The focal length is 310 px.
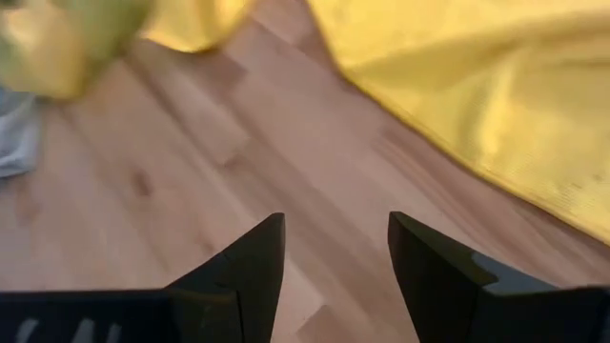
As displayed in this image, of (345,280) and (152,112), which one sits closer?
(345,280)

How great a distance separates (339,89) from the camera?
0.851 feet

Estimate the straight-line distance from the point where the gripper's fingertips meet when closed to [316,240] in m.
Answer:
0.13

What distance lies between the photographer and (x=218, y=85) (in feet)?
1.00

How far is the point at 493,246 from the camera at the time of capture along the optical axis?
0.20m

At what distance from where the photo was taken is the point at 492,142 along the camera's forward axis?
208mm

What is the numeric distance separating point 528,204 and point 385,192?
0.09m

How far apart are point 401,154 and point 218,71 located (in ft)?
0.66

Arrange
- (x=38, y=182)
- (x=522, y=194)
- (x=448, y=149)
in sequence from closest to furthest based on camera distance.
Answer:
(x=522, y=194) → (x=448, y=149) → (x=38, y=182)

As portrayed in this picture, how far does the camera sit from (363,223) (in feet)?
0.74

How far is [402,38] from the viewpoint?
238 millimetres

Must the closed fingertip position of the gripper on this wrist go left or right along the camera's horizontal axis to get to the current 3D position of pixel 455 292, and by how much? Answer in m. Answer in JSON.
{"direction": "right", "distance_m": 0.021}

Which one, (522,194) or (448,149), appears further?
(448,149)

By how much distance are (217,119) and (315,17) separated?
0.432ft

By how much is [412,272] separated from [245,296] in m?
0.05

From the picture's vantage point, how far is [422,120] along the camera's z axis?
8.98 inches

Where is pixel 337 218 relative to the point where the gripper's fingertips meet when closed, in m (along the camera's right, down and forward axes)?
(0.012, 0.016, 0.124)

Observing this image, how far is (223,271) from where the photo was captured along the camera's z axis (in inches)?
2.56

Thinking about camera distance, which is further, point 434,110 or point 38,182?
point 38,182

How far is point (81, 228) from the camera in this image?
322 millimetres

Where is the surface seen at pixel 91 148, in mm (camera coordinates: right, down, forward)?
(-247, -28, 347)

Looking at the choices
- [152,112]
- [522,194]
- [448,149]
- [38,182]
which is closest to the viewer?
[522,194]

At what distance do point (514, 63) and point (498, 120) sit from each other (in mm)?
39

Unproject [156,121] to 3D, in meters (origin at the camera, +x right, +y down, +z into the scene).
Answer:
(-0.159, -0.054, 0.322)

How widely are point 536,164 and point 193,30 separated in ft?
1.06

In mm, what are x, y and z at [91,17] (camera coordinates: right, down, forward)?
(-223, -160, 315)

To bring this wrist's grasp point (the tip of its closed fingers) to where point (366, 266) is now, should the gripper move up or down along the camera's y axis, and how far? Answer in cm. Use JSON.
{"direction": "down", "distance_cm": 4.7}
